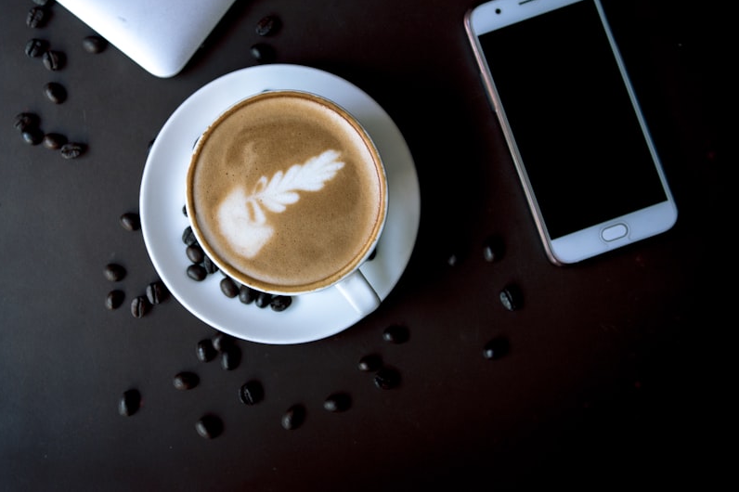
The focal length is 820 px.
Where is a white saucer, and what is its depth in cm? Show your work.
Pixel: (173, 217)
Edges: (139, 195), (418, 223)
Size in pixels = √((418 - 139)² + (223 - 195)²) = 280 px
Real size ≈ 14.8 cm
Distance = focal length × real size / size in pixels = 820 × 14.8 / 280 = 43.3 cm
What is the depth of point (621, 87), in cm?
46.0
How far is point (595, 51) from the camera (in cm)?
46.0
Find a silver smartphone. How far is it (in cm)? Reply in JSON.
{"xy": [571, 119], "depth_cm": 45.9}
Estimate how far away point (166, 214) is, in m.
0.44
